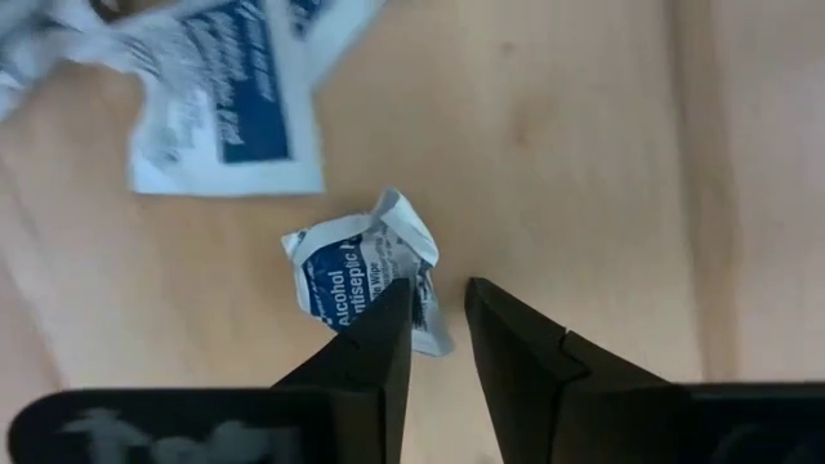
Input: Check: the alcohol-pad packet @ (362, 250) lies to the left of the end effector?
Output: yep
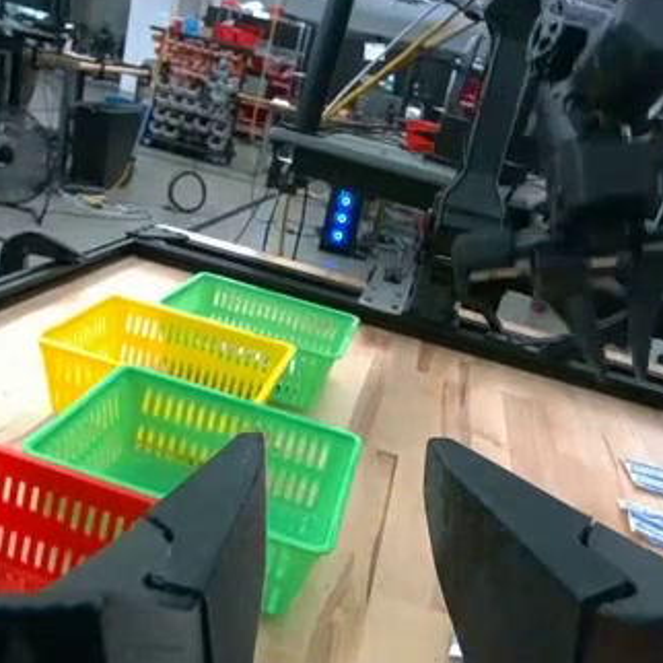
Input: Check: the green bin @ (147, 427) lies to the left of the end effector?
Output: yep
